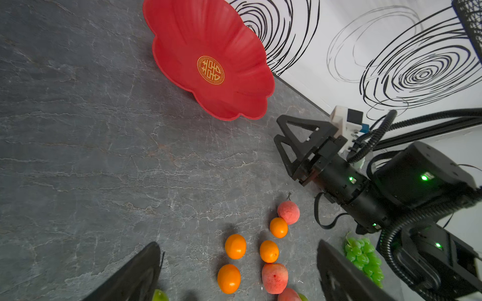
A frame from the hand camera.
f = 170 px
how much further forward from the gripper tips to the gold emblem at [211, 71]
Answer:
It's 32 centimetres.
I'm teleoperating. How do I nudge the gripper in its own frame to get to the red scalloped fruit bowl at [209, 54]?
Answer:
Move 6 centimetres left, 10 centimetres up and 34 centimetres forward.
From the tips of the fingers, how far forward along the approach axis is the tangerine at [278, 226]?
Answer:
The tangerine at [278, 226]: 16 centimetres.
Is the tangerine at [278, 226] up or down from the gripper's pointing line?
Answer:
In gripper coordinates, pointing straight at the tangerine at [278, 226] requires the gripper to move down.
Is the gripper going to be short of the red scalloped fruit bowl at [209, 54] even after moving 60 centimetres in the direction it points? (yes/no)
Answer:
no
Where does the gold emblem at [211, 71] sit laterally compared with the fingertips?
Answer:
Estimate: 6 centimetres left.
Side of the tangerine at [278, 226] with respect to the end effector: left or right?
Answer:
Confirmed: right.
